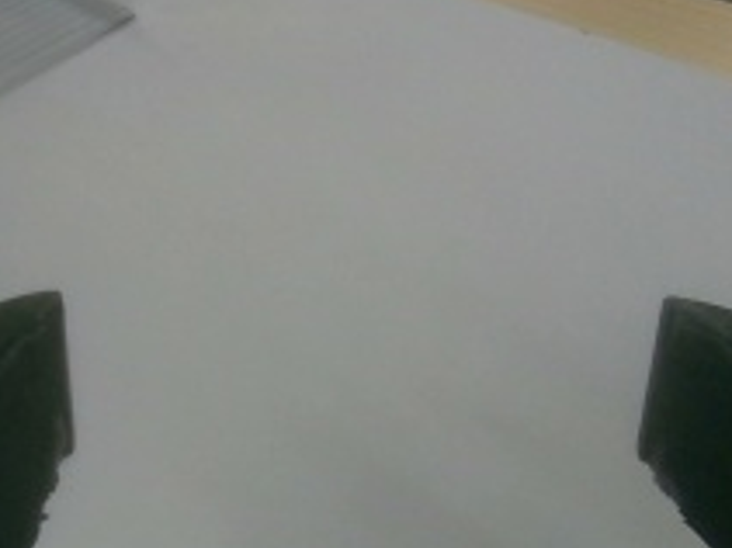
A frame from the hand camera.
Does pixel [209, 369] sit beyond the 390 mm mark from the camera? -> No.
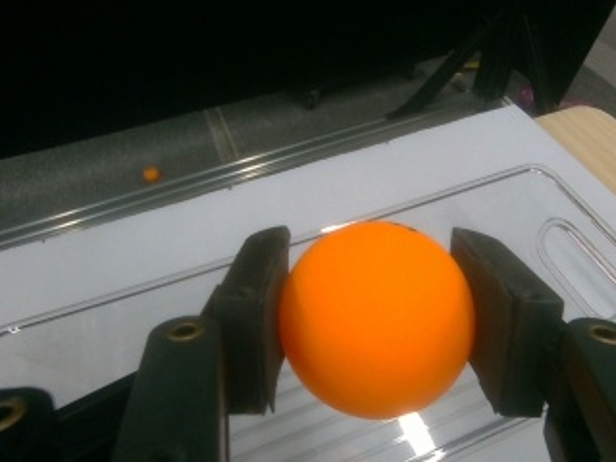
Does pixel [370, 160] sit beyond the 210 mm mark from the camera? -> Yes.
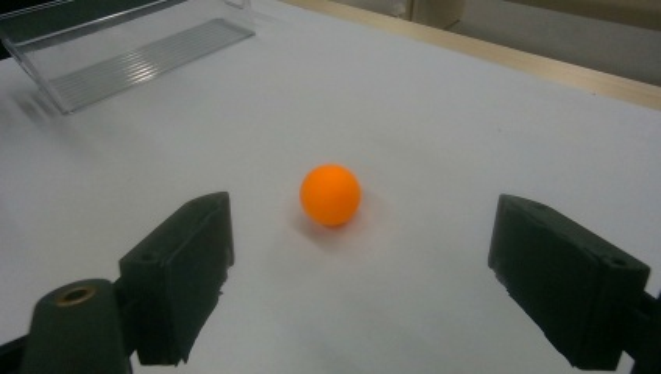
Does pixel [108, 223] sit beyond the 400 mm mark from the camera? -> No.
